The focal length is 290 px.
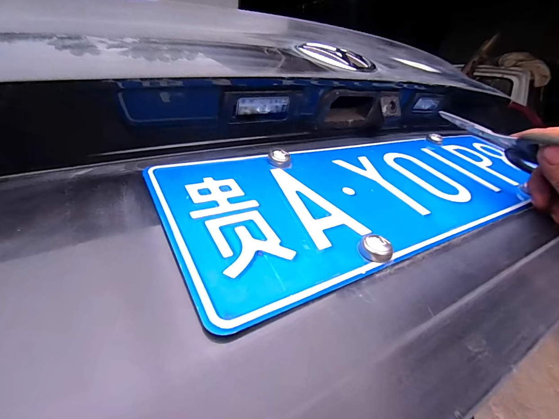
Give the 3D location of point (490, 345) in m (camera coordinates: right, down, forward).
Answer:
(0.103, 0.066, 0.142)

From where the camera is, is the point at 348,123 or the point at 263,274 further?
the point at 348,123

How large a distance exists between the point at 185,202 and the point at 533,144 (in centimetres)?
26.8

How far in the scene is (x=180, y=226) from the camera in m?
0.161

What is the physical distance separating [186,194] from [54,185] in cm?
7.9

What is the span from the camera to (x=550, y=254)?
20.4 centimetres

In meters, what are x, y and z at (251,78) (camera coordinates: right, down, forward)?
(-0.021, -0.097, 0.219)

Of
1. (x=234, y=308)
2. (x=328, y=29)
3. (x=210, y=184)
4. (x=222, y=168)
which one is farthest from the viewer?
(x=328, y=29)

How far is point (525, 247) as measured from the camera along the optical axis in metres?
0.203

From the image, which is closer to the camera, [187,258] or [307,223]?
[187,258]

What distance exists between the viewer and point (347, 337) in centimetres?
12.7

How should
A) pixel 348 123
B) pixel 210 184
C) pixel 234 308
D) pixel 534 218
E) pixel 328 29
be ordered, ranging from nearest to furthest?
pixel 234 308
pixel 210 184
pixel 534 218
pixel 348 123
pixel 328 29

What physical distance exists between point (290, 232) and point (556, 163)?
0.213 m

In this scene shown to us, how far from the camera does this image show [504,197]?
0.264 meters

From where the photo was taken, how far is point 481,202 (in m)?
0.248

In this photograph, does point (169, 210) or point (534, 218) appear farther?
point (534, 218)

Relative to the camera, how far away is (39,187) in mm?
179

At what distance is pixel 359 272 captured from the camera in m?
0.157

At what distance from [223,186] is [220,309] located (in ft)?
0.312

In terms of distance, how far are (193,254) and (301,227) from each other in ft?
0.216

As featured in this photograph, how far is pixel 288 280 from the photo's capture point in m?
0.146

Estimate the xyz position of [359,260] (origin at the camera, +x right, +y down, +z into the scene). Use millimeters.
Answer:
(45, 29, 165)

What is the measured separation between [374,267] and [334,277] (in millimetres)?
26
